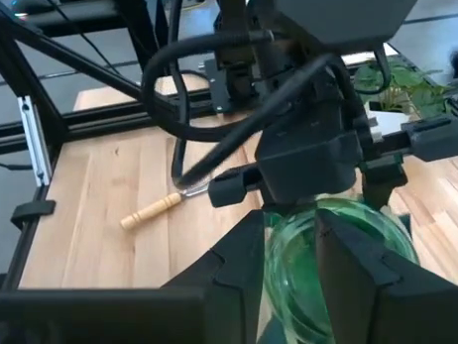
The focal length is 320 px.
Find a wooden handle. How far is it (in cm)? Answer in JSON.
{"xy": [129, 223], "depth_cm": 45.4}
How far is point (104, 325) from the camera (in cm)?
3.5
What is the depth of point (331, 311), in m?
0.088
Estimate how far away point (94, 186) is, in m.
0.533
